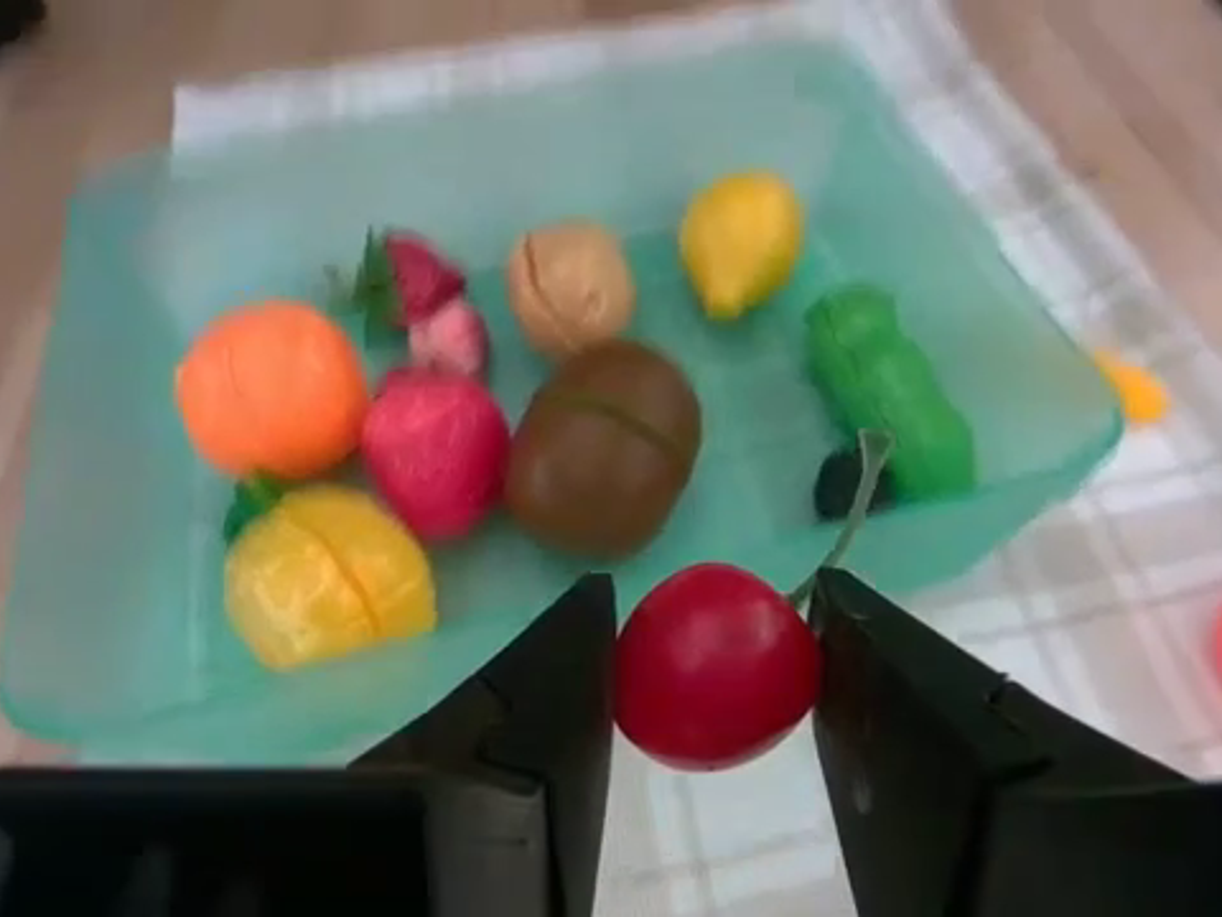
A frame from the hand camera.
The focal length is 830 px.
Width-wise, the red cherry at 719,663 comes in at 2.4 cm.
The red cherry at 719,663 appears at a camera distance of 9.1 cm.
